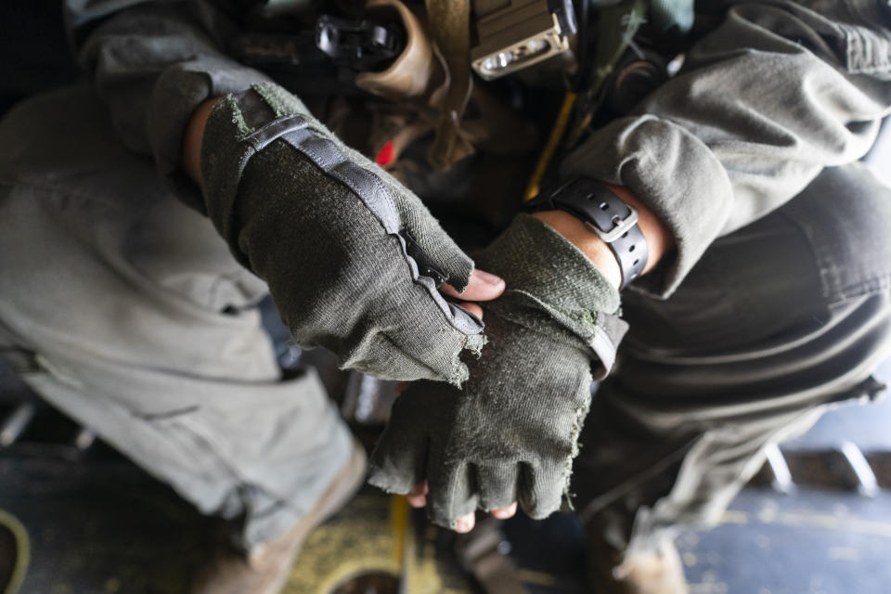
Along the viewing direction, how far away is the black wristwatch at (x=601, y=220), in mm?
It's roughly 352 mm from the lens.
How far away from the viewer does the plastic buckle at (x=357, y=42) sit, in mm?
The plastic buckle at (x=357, y=42) sits about 396 mm away.
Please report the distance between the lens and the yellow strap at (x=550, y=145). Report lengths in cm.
It's about 46 cm away.
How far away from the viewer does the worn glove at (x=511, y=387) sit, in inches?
The worn glove at (x=511, y=387) sits about 14 in away.
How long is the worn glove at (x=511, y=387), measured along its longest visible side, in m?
Around 0.17 m long.
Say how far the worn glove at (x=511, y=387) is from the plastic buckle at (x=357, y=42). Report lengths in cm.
Roughly 24 cm.
